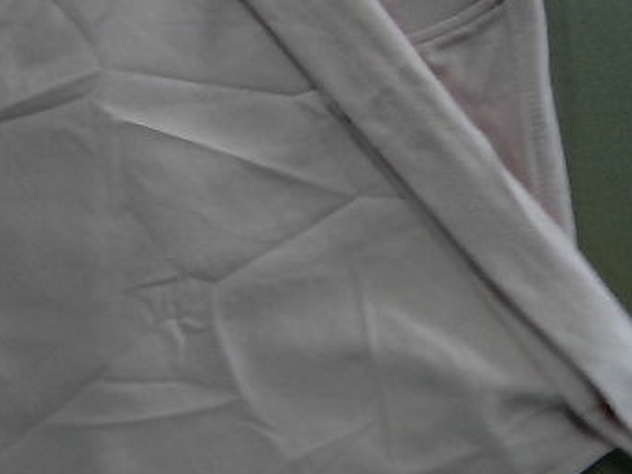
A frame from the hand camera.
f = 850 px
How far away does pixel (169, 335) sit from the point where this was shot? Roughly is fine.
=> 0.31 m
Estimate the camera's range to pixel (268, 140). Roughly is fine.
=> 0.29 m
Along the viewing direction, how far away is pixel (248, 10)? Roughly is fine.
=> 0.30 m
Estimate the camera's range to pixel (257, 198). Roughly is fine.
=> 0.30 m
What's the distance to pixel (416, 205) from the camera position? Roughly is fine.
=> 0.28 m
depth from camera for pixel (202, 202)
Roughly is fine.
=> 0.30 m
